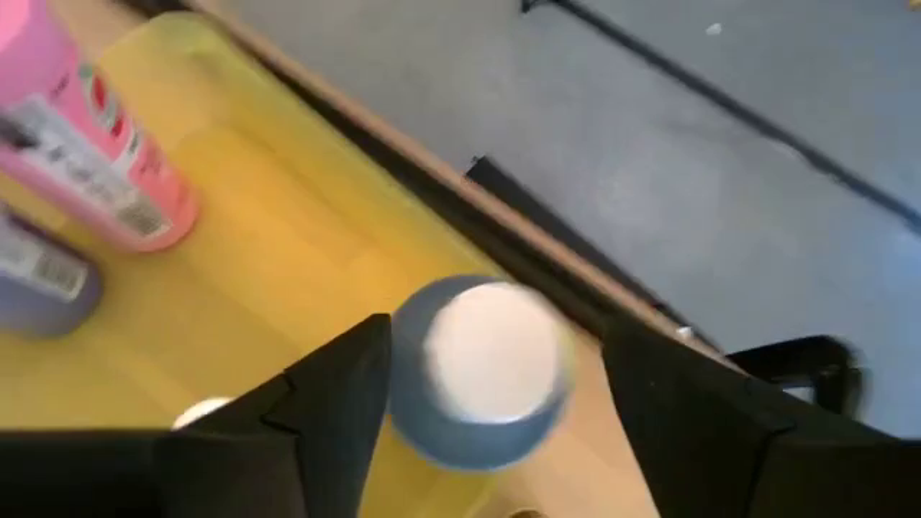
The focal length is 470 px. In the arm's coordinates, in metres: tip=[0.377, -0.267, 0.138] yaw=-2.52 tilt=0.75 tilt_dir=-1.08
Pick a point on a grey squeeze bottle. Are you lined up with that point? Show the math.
Grey squeeze bottle: at (482, 366)
Spot straight below the gripper: (503, 335)
Error right in the image ≈ -0.006 m
Error up in the image ≈ -0.008 m
Image right, in the arm's axes = (cos(yaw), sin(yaw)) = (cos(-2.52), sin(-2.52)) = (-0.813, -0.582)
Image up, in the arm's axes = (-sin(yaw), cos(yaw)) = (0.582, -0.813)
Move = error right * image right + error up * image up = -0.006 * (-0.813, -0.582) + (-0.008) * (0.582, -0.813) = (0.000, 0.010) m
Goal = tip + move = (0.377, -0.267) + (0.000, 0.010) = (0.377, -0.257) m
Distance to move = sqrt(0.000^2 + 0.010^2) = 0.010 m
Lined up (within 0.02 m)? 0.010 < 0.02, so yes
